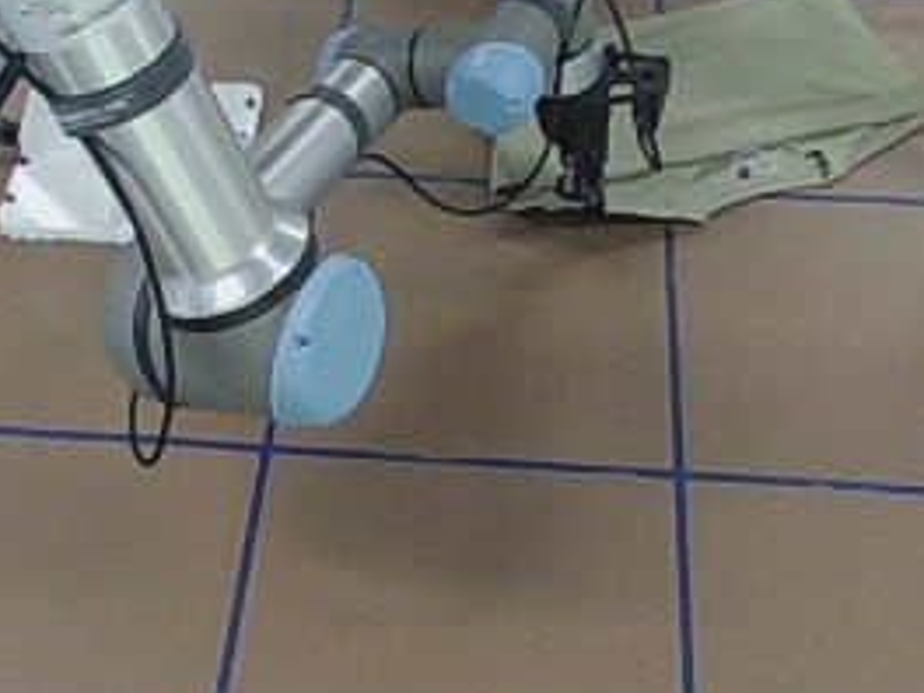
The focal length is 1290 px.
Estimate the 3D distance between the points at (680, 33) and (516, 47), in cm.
60.8
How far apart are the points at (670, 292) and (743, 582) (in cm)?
36.3
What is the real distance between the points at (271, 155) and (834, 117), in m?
0.787
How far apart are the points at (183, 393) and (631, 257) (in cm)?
67.3
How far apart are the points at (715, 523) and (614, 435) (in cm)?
13.5
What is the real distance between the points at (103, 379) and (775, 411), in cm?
67.7
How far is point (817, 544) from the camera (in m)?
1.198
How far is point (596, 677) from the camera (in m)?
1.118
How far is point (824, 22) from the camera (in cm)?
162.8
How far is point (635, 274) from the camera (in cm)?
139.6
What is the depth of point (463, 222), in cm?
143.9
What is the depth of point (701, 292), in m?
1.385
